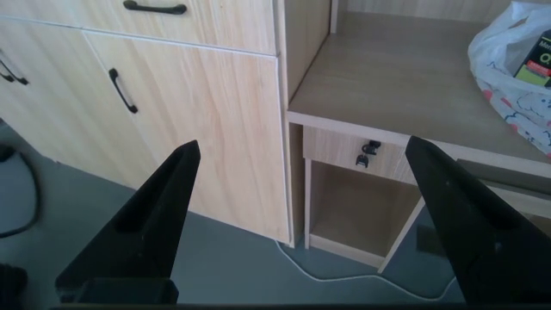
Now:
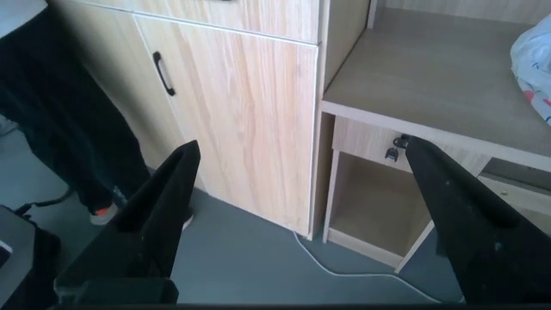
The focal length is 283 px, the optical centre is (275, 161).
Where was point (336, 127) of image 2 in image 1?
[304, 136]
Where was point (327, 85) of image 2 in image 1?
[292, 95]
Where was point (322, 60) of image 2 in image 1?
[283, 71]
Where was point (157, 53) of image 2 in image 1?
[113, 70]
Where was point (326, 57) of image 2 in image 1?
[287, 67]
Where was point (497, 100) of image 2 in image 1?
[459, 100]
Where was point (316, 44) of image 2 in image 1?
[275, 55]
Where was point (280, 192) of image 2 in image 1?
[256, 203]
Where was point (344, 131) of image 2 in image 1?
[313, 140]
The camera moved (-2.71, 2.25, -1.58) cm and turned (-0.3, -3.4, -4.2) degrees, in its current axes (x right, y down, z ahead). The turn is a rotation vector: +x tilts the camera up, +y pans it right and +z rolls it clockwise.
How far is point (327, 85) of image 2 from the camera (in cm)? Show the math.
Same point in image 1: (292, 95)
Lens distortion: small
Without the rotation = (292, 95) rotated by (0.3, 3.4, 4.2) degrees = (314, 95)
Shift in x = 314 - 327 = -13 px
Pixels from centre = 314 - 275 = 39 px
Depth = (focal length * move right - pixels from centre * move ahead) / shift = (283 * (-2.71) - 39 * (-1.58)) / (-13) = (-766.93 - (-61.62)) / (-13) = -705.31 / (-13) = 54.3 cm
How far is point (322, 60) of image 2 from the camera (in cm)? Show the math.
Same point in image 1: (283, 71)
Lens distortion: small
Without the rotation = (283, 71) rotated by (0.3, 3.4, 4.2) degrees = (307, 70)
Shift in x = 307 - 322 = -15 px
Pixels from centre = 307 - 275 = 32 px
Depth = (focal length * move right - pixels from centre * move ahead) / shift = (283 * (-2.71) - 32 * (-1.58)) / (-15) = (-766.93 - (-50.56)) / (-15) = -716.37 / (-15) = 47.8 cm
